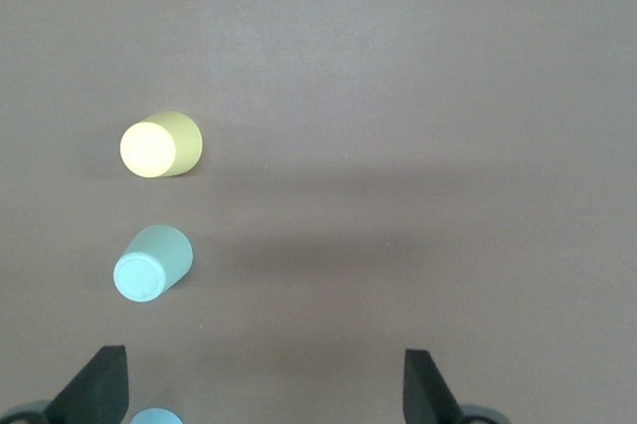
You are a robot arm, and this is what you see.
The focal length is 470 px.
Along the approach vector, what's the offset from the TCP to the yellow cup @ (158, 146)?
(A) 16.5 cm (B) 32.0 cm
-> (B) 32.0 cm
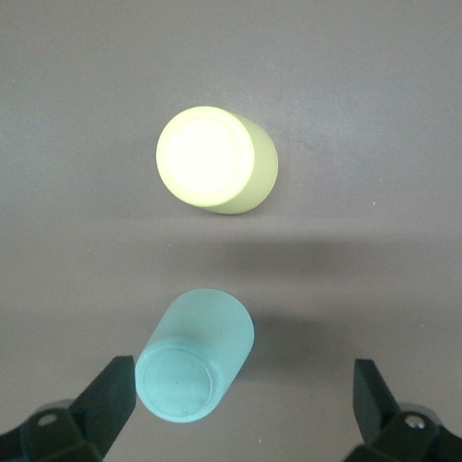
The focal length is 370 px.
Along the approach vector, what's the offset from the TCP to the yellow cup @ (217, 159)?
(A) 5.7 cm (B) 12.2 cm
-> (A) 5.7 cm
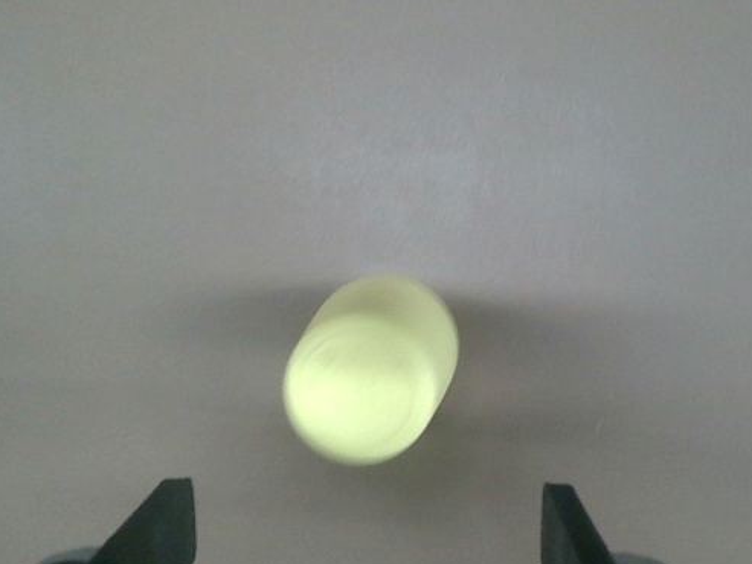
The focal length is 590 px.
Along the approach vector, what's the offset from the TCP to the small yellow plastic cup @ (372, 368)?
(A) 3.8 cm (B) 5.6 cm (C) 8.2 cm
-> (B) 5.6 cm
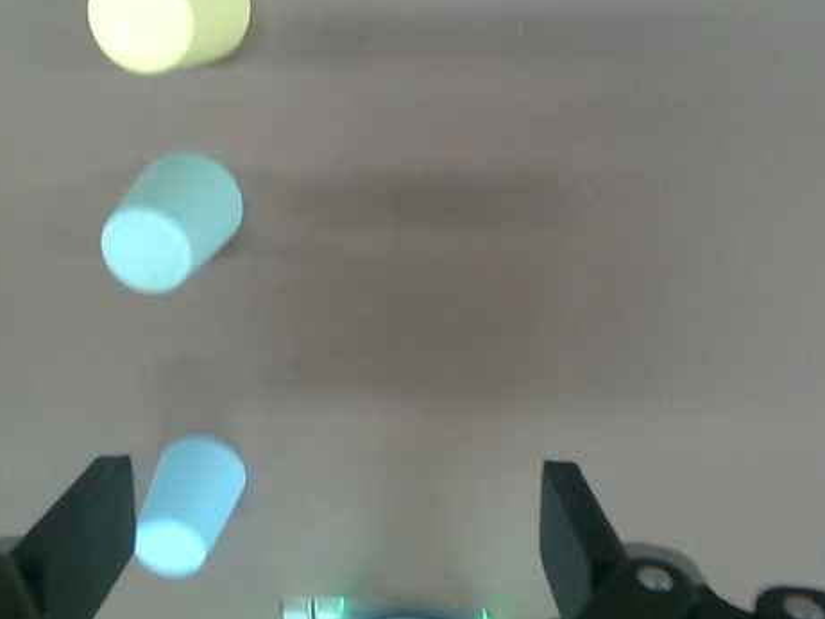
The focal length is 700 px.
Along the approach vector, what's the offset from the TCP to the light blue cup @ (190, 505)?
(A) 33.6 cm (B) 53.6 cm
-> (A) 33.6 cm
